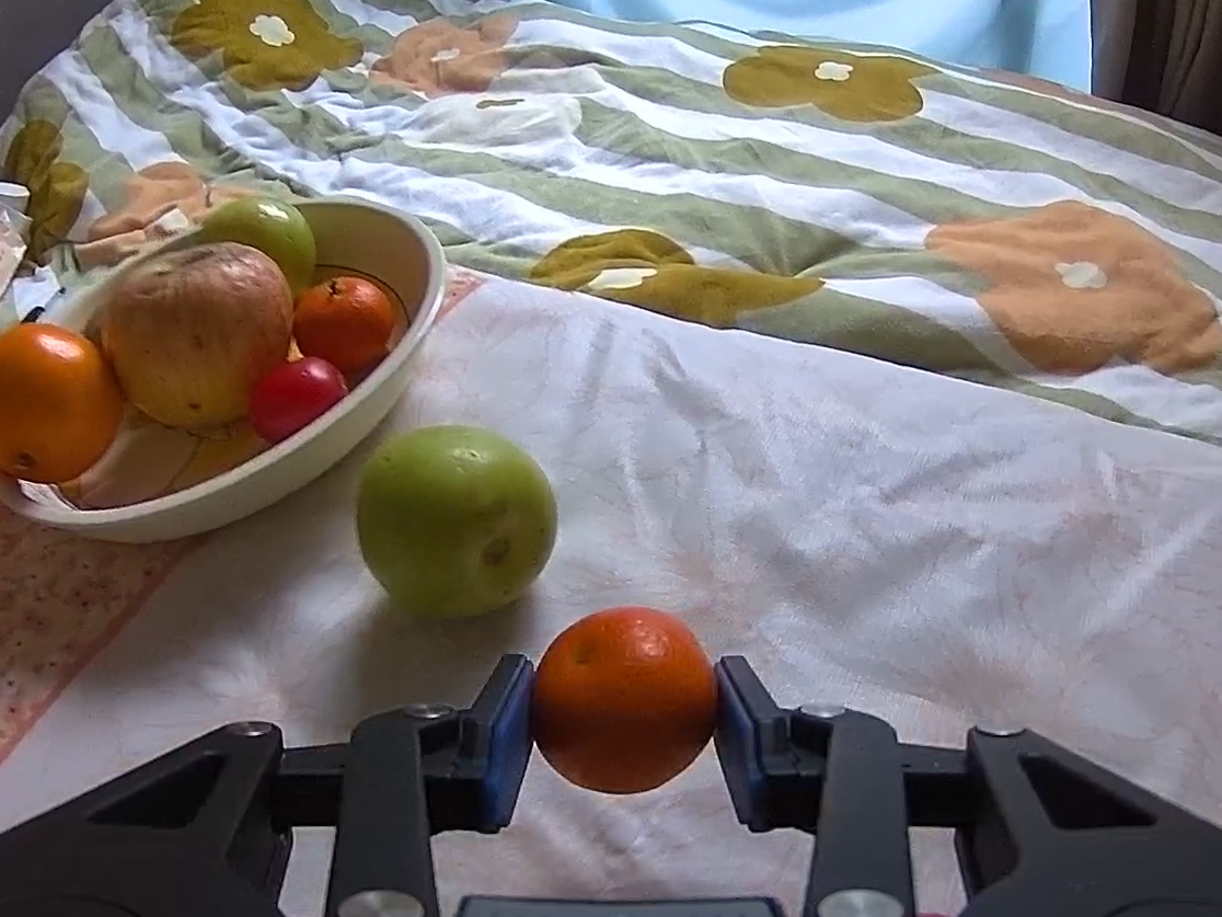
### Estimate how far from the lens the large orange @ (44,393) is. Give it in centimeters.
22.2

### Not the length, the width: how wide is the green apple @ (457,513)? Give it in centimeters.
5.3

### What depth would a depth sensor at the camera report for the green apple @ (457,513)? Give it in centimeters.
19.8

